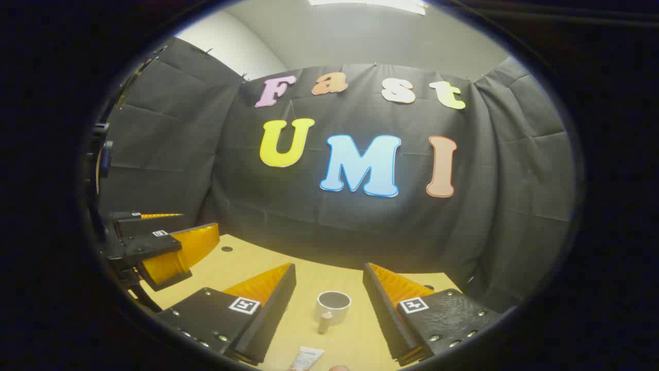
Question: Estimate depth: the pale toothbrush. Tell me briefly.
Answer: I can't see the pale toothbrush here.

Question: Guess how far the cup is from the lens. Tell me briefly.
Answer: Relative to the camera, the cup sits at a depth of 304 mm.

